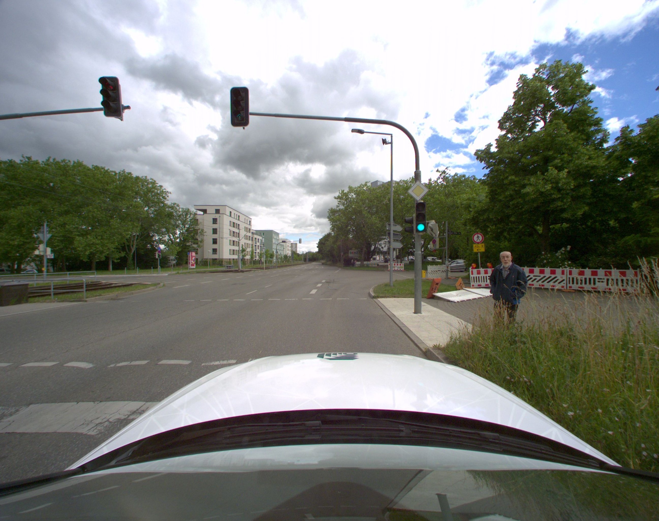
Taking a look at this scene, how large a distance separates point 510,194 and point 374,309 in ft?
36.1

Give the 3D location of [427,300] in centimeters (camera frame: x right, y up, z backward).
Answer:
(343, -152, -910)

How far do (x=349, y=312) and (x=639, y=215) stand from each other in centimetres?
1366

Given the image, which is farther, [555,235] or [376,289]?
[555,235]

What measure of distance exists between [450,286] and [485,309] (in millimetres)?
10763

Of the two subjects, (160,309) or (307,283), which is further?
(307,283)

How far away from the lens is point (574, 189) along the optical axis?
37.9 ft

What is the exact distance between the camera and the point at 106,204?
6.65 meters

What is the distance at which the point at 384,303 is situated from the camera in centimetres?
852

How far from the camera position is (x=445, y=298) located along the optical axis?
9.41 metres

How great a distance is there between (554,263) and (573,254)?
337 centimetres

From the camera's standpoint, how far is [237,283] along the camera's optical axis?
17.9 metres

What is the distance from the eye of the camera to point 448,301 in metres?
8.97

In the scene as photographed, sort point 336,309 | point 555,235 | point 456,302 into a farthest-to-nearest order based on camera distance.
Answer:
point 555,235, point 456,302, point 336,309

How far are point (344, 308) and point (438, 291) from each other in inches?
204

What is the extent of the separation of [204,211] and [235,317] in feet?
260

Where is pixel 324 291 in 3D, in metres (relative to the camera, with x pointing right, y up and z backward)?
(-0.47, -1.58, -12.14)

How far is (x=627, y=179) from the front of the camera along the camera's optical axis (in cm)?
1211

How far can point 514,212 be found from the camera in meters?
15.6

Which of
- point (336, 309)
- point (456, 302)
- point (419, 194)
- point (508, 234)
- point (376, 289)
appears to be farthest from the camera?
point (508, 234)

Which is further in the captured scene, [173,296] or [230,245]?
[230,245]

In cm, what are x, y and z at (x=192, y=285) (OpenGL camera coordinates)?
(-984, -178, -1713)

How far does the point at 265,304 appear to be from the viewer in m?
8.84
